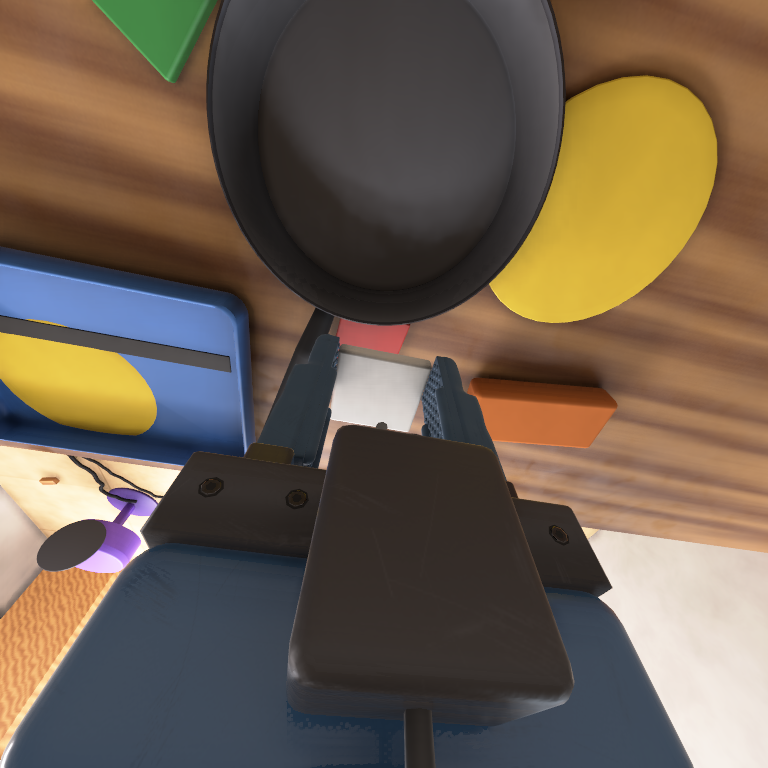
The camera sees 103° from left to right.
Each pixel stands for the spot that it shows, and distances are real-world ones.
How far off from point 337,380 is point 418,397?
4.4cm

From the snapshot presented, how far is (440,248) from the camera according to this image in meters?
0.213

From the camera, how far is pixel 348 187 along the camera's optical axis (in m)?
0.193

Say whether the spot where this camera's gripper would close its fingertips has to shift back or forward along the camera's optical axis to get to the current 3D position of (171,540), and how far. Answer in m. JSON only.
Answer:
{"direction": "back", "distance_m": 0.102}

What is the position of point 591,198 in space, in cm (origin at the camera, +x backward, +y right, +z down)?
(-19.6, 13.4, -11.9)

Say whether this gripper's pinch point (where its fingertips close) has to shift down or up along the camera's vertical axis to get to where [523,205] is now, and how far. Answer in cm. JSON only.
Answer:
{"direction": "up", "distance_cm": 9.6}

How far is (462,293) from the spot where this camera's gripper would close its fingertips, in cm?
9.0

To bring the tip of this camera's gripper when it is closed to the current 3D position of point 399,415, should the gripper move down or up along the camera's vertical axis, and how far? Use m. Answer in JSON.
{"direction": "down", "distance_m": 0.026}

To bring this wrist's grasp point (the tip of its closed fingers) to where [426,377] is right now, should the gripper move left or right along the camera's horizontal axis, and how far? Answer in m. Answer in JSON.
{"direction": "right", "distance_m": 0.022}

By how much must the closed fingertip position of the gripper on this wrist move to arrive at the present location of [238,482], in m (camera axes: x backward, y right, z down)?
(0.092, -0.031, 0.029)

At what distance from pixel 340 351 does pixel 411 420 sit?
58 mm

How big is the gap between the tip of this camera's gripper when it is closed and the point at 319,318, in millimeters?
86

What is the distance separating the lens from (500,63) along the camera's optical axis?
155 millimetres

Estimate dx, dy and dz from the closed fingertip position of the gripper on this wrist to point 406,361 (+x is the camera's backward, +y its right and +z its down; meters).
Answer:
(0.005, 0.012, -0.004)

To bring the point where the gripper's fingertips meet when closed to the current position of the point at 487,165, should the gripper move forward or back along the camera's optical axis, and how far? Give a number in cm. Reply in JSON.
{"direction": "forward", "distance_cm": 2.4}

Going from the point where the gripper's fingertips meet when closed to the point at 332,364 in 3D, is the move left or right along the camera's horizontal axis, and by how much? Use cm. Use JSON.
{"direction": "left", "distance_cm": 2.2}

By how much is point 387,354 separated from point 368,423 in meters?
0.045

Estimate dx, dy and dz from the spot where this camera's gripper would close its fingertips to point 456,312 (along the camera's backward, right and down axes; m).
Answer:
(-0.091, 0.059, -0.051)

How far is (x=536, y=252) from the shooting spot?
216mm

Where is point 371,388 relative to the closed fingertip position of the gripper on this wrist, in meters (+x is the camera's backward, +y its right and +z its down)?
(-0.004, -0.006, 0.010)
